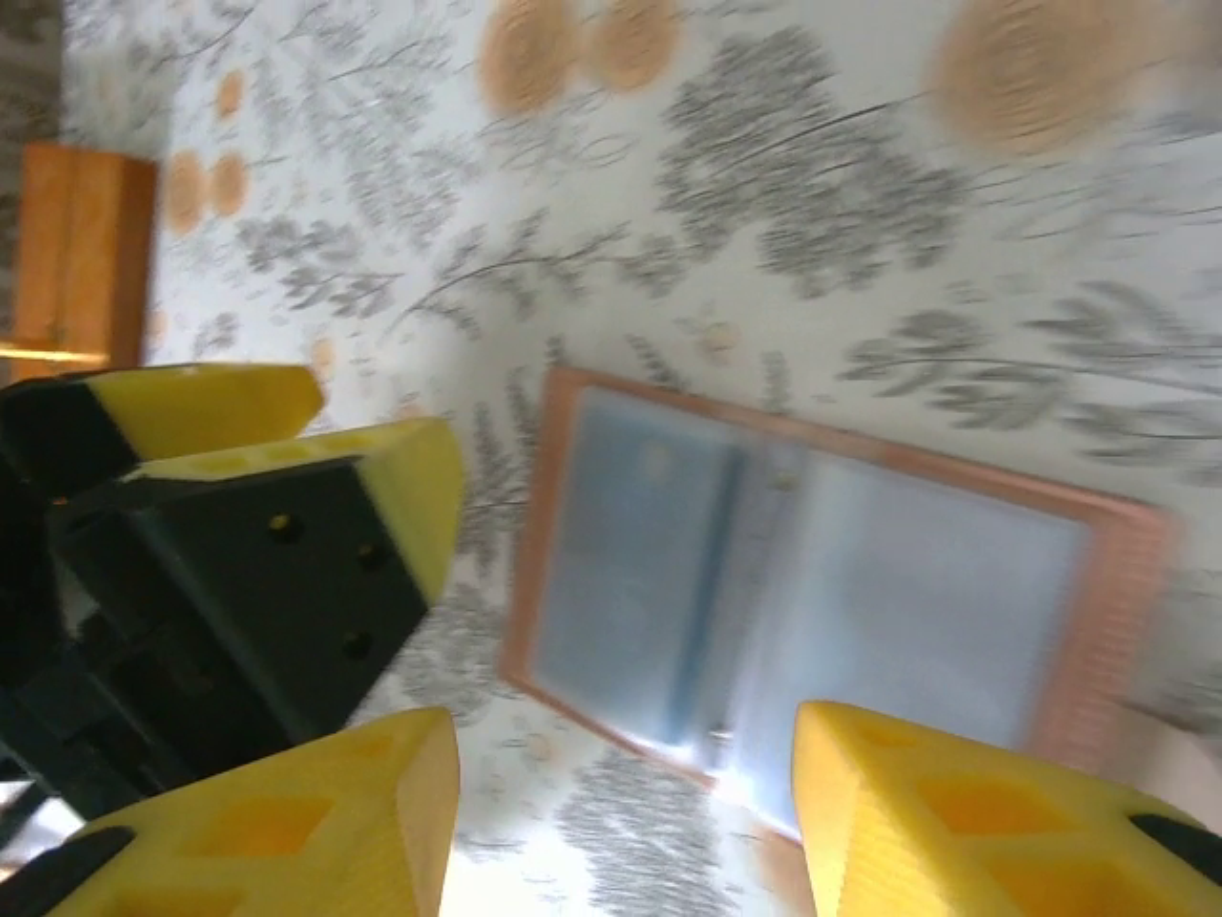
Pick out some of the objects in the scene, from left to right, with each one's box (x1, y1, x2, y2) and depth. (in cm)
- brown wooden box: [0, 143, 158, 382], 37.5 cm
- brown wooden box: [500, 369, 1174, 772], 15.8 cm
- open brown binder: [502, 369, 1172, 835], 20.9 cm

